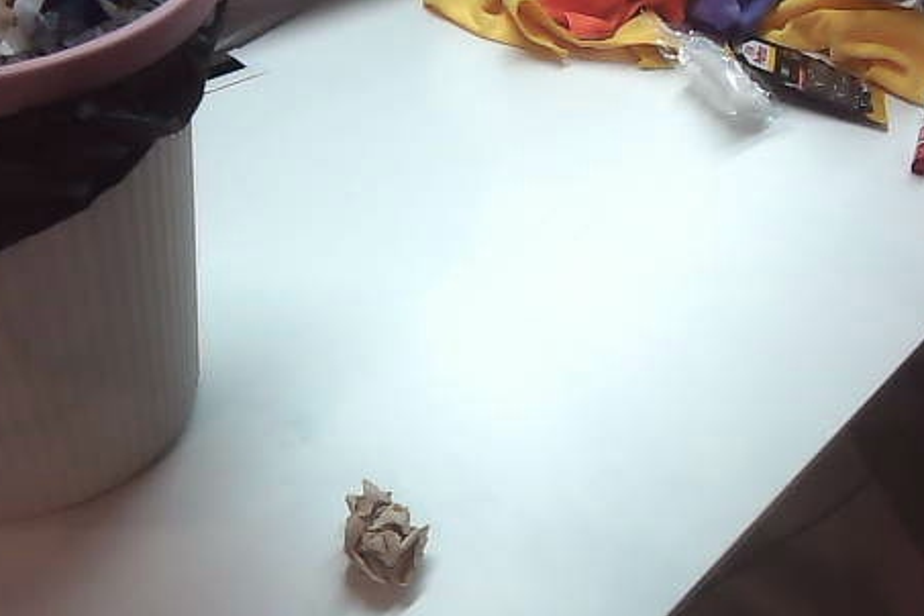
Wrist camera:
Question: Starting at the wad @ <388, 537> in the picture, which direction, left or right, leads horizontally to the can @ <33, 327>?
Options: right | left
Answer: left

Question: With image x growing to the right, if the target is the can @ <33, 327> and the gripper is at the wad @ <388, 537>, is the error (target x minus gripper x) positive or negative?
Options: negative | positive
Answer: negative

